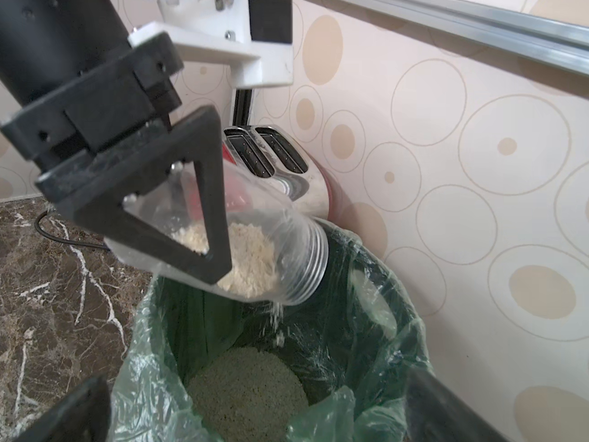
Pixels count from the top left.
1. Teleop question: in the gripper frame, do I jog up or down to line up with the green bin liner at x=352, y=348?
down
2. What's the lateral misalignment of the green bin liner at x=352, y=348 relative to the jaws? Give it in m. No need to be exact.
0.09 m right
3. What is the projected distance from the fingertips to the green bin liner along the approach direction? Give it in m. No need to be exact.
0.15 m
